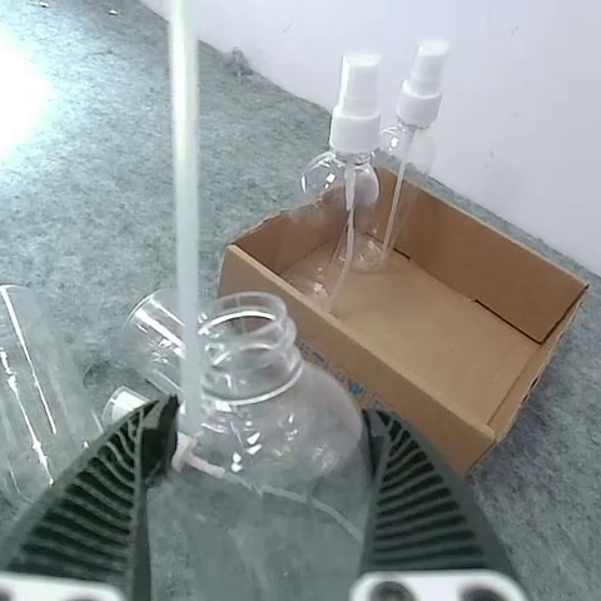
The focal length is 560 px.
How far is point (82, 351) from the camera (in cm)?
28.9
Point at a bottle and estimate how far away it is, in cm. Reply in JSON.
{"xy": [342, 172], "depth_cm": 28.2}
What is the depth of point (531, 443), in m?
0.316
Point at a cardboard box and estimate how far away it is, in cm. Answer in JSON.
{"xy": [445, 338], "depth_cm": 35.8}
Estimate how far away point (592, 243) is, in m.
0.457
